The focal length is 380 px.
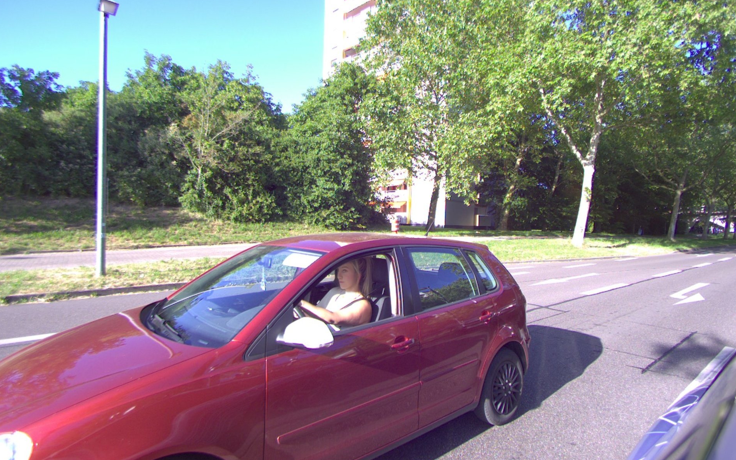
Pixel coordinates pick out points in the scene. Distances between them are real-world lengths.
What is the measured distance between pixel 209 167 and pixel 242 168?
2.02 metres

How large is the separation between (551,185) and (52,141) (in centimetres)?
4748

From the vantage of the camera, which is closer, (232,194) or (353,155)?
(232,194)

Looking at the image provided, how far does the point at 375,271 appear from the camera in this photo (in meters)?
4.04

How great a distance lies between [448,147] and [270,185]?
11814 mm

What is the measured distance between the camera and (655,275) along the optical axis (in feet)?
41.7

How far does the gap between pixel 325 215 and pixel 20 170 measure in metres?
13.9

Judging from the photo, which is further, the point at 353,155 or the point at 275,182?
the point at 353,155

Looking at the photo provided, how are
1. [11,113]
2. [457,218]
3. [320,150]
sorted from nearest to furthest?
[11,113]
[320,150]
[457,218]

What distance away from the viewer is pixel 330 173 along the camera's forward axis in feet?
74.4

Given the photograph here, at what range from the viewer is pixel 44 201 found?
1684cm

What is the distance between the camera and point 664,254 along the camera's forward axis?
74.3 ft

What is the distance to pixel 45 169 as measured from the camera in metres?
16.9

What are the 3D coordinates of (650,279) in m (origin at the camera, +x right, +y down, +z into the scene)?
(8.45, 1.44, 11.68)

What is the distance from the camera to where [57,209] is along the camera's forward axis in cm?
1640

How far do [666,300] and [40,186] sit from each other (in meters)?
23.0

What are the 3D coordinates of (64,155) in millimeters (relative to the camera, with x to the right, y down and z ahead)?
(-14228, -3355, 17797)

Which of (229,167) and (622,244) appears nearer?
(229,167)

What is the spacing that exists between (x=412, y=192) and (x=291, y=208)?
28.5 m

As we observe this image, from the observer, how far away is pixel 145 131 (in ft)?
67.9

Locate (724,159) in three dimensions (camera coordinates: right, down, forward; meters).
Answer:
(31.57, -6.02, 34.51)

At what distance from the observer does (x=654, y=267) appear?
593 inches

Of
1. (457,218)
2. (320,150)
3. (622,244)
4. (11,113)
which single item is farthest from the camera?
(457,218)
